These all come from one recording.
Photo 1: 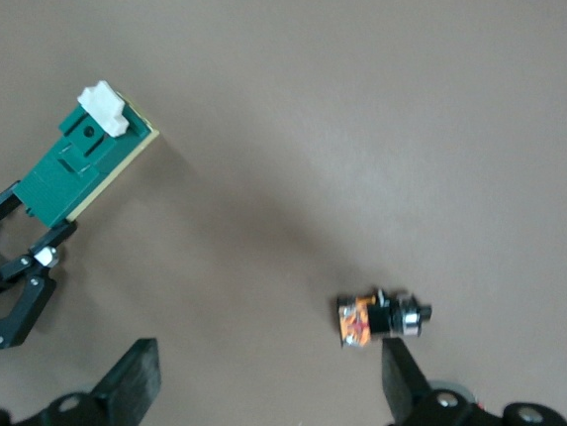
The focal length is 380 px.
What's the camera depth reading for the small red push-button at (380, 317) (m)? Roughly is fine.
0.31 m
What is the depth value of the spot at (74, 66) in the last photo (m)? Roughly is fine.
0.34 m
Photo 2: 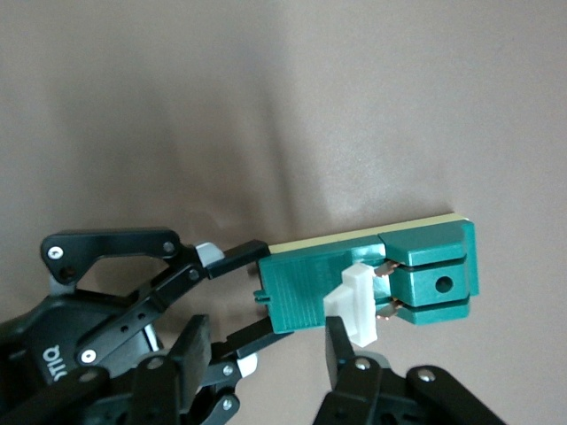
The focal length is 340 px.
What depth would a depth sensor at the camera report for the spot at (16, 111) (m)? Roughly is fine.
0.20 m
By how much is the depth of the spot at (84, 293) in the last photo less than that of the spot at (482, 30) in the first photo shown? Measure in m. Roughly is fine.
0.14 m
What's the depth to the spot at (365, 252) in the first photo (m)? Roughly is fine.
0.33 m
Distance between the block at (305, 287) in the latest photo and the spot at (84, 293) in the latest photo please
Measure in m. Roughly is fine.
0.11 m
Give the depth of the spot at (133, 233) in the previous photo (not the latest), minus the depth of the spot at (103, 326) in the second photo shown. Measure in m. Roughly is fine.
0.19 m
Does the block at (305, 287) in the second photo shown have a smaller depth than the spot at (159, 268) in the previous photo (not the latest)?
Yes
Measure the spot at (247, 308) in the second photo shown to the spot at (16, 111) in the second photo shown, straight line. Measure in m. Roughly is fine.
0.18 m
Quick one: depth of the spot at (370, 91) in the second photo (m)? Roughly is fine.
0.20 m
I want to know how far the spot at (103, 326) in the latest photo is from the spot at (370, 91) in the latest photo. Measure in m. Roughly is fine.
0.18 m
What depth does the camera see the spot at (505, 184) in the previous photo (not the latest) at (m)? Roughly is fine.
0.32 m
